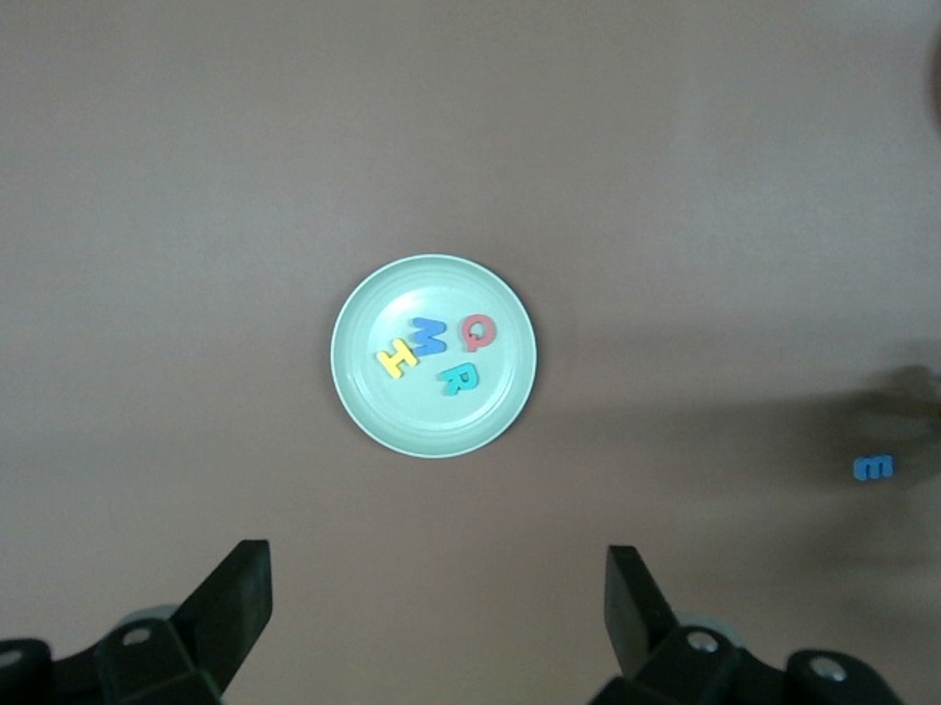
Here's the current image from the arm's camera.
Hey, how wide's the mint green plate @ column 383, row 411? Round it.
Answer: Around 20cm
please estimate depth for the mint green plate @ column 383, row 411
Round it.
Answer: Around 58cm
